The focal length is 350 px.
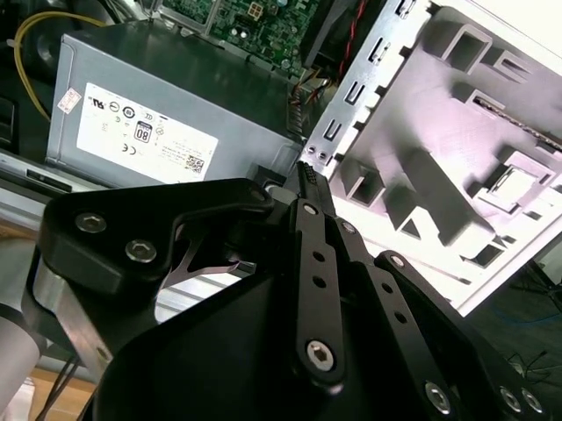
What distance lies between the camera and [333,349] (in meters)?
0.068

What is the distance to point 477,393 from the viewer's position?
0.264 ft

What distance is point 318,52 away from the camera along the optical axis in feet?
0.579

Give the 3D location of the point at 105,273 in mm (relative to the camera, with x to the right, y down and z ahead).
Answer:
(-36, 13, 71)

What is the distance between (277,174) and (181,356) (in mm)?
159

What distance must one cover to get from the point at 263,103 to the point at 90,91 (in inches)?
4.10

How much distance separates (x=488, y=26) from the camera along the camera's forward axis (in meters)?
0.301

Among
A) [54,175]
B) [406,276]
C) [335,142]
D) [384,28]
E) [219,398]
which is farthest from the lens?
[54,175]

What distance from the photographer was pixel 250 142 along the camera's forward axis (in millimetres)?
205

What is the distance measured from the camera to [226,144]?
20.6 centimetres

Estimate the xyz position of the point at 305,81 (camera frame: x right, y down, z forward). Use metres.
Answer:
(0.020, -0.100, 0.274)

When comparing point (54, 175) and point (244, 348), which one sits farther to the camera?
point (54, 175)

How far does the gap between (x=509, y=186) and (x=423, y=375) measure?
375mm

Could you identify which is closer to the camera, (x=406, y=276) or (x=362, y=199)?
(x=406, y=276)

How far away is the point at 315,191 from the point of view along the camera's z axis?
0.512 ft

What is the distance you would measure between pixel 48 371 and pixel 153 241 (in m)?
0.940

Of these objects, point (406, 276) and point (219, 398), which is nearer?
point (219, 398)

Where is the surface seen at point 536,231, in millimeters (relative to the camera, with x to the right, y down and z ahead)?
(316, 29, 424)

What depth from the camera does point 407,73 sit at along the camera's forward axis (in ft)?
1.069

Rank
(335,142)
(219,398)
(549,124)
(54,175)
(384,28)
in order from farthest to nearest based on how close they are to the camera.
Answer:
(549,124)
(54,175)
(335,142)
(384,28)
(219,398)

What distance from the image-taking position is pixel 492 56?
0.990 ft

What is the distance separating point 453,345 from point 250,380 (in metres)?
0.061

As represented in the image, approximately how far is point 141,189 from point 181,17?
9.89 inches
